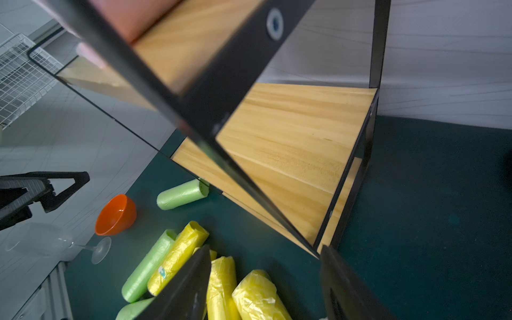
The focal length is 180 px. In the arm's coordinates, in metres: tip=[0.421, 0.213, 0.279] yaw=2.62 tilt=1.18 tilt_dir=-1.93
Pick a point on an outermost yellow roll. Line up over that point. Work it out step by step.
Outermost yellow roll: at (256, 299)
Going straight down, the gripper lands at: (322, 297)
Offset right in the image ≈ -0.091 m
Offset up in the image ≈ -0.004 m
Image right, in the arm's axes = (cos(yaw), sin(yaw)) = (cos(2.62), sin(2.62)) = (-0.867, 0.498)
Image up, in the arm's axes = (-sin(yaw), cos(yaw)) = (-0.498, -0.867)
Move = offset right * image right + offset up * image up = -0.091 * (-0.867, 0.498) + (-0.004) * (-0.498, -0.867) = (0.081, -0.042) m
Goal = tip + move = (0.421, 0.213) + (0.081, -0.042) = (0.502, 0.171) m
Length of the move = sqrt(0.081^2 + (-0.042)^2) = 0.091 m
Lined up already (within 0.02 m)? 0.091 >= 0.02, so no
